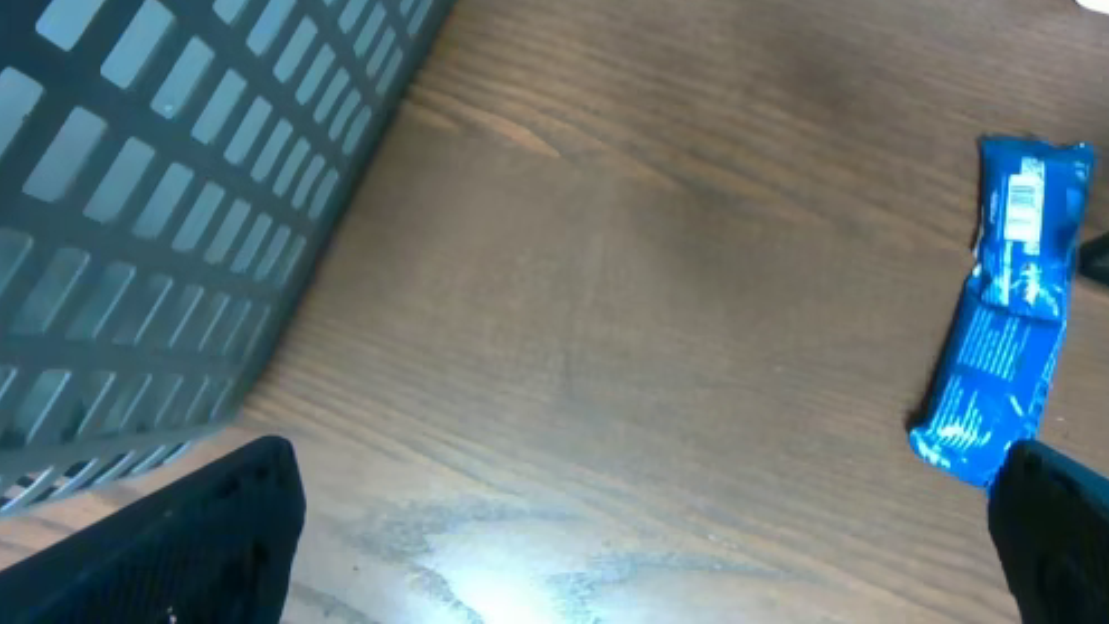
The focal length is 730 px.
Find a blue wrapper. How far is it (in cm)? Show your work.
Position in the image: (1011, 318)
Endpoints: (964, 479), (1046, 145)
Size in pixels = √((1046 - 964)² + (479 - 145)²) = 344 px
True size ≈ 18.8 cm
Depth = focal length × true size / size in pixels = 730 × 18.8 / 344 = 39.9 cm
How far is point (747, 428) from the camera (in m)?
0.383
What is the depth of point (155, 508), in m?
0.074
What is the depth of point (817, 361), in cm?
39.2
